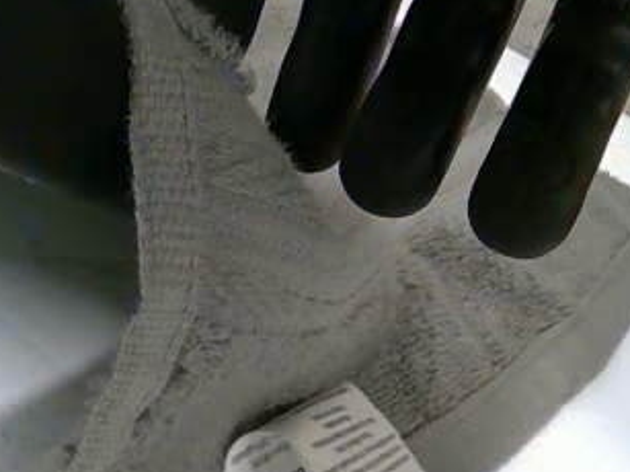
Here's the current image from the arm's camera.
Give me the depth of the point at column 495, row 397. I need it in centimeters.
roughly 22.6 centimeters

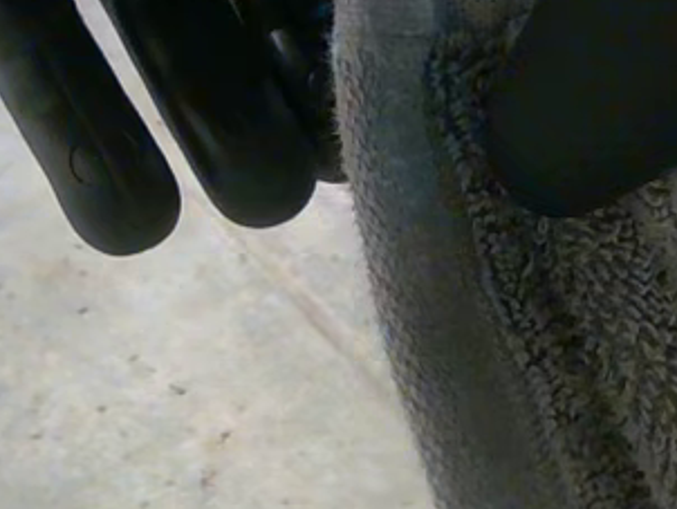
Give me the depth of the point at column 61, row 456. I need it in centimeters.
roughly 77.1 centimeters

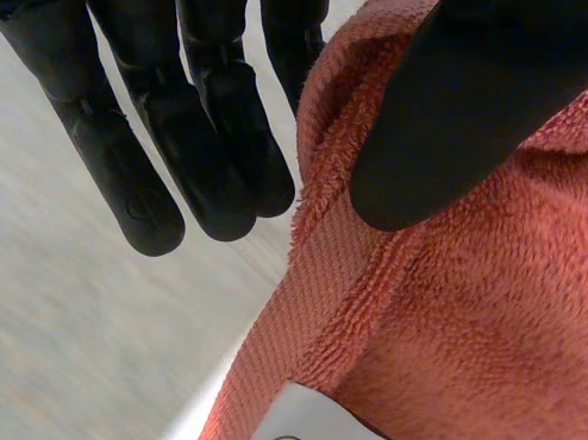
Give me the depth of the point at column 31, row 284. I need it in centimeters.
roughly 51.9 centimeters

